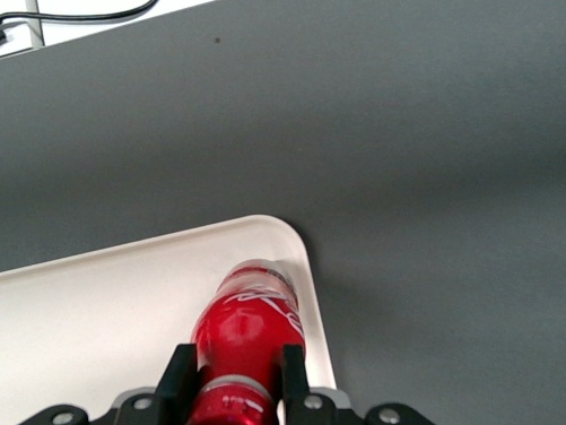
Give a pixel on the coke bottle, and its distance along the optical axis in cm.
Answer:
[238,367], 13.0 cm

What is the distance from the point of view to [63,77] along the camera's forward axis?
1.102ft

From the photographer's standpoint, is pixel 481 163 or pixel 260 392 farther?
pixel 481 163

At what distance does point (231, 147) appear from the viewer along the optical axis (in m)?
0.325

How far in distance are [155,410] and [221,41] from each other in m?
0.292

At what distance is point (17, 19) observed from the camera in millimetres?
354

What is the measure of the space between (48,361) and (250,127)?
230 mm

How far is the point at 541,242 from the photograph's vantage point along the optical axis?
1.014 ft

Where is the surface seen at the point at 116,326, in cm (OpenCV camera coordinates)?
(-12.2, 8.4, 31.2)

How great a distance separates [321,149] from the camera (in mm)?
322

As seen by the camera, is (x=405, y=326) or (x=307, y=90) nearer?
(x=405, y=326)

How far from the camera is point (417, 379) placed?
0.987ft

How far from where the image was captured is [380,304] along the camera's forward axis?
12.12 inches

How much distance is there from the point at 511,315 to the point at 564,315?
0.035 meters

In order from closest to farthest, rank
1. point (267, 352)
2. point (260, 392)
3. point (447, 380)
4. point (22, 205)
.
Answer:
point (260, 392)
point (267, 352)
point (447, 380)
point (22, 205)

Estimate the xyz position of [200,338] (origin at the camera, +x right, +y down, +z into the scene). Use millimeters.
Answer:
(-30, 46, 158)

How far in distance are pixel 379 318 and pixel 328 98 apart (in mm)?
163

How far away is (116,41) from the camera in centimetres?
33.8

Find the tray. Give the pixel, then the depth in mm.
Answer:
(31, 334), 314 mm
